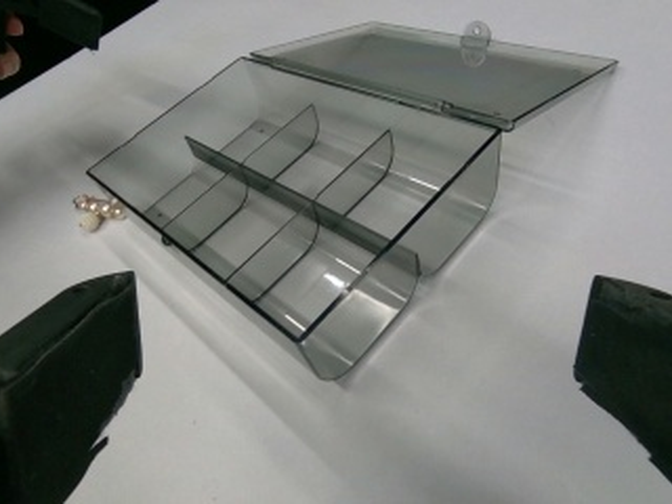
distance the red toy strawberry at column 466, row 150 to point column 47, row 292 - no red toy strawberry in this image
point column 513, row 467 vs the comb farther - not in the image
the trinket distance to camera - 29.2 centimetres
